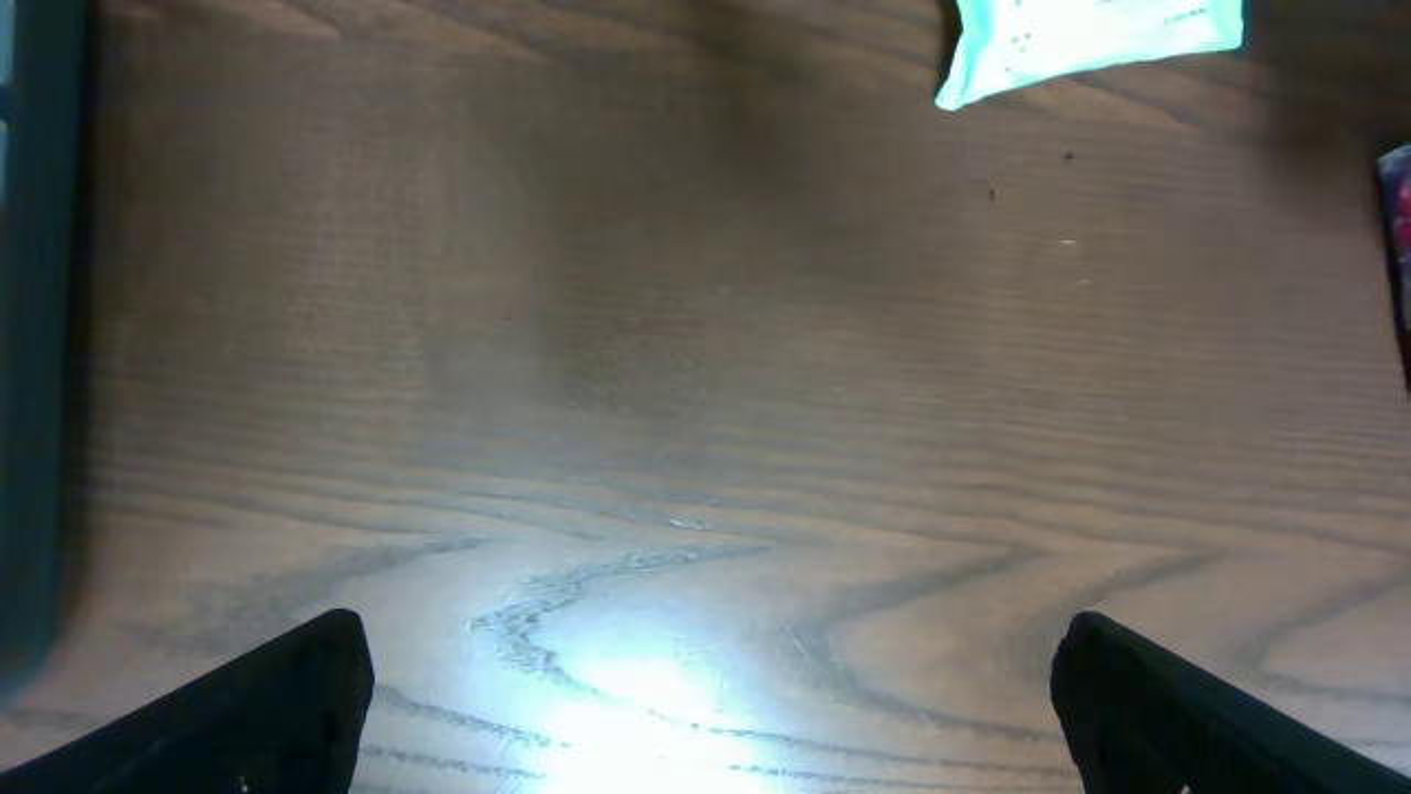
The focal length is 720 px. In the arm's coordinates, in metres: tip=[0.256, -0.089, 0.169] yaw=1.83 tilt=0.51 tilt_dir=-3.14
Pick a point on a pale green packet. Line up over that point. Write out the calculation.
Pale green packet: at (1030, 40)
Spot straight below the gripper: (640, 502)
Gap right in the picture ≈ 0.154 m
Gap up in the picture ≈ 0.188 m
Picture right, in the arm's axes = (cos(yaw), sin(yaw)) = (cos(1.83), sin(1.83)) = (-0.256, 0.967)
Picture up, in the arm's axes = (-sin(yaw), cos(yaw)) = (-0.967, -0.256)
Move = gap right × picture right + gap up × picture up = 0.154 × (-0.256, 0.967) + 0.188 × (-0.967, -0.256) = (-0.221, 0.101) m
Goal = tip + move = (0.256, -0.089) + (-0.221, 0.101) = (0.035, 0.012) m
Length of the move = √((-0.221)² + 0.101²) = 0.243 m
Already lined up (within 0.02 m)? 0.243 ≥ 0.02, so no
